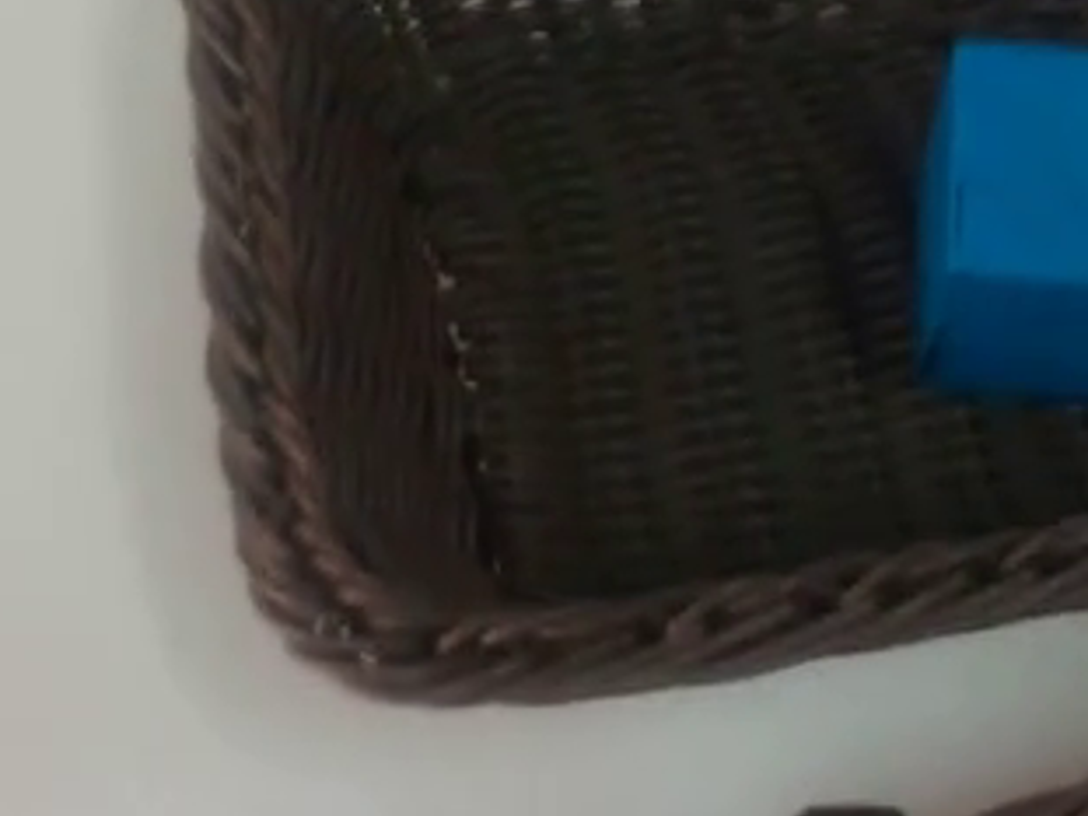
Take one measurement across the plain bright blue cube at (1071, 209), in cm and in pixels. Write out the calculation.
Actual size ≈ 6.8 cm
Edge pixels: (1062, 402), (1080, 45)
Apparent size = √((1080 - 1062)² + (402 - 45)²) = 357 px
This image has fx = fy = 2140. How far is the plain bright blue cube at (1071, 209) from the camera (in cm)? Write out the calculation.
Distance = focal length × actual size / apparent size = 2140 × 6.8 / 357 = 40.8 cm
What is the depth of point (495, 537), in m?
0.402
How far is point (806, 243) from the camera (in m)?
0.440
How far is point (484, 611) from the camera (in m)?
0.338
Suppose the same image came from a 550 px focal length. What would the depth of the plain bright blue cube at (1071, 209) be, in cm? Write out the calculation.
Distance = focal length × actual size / apparent size = 550 × 6.8 / 357 = 10.5 cm
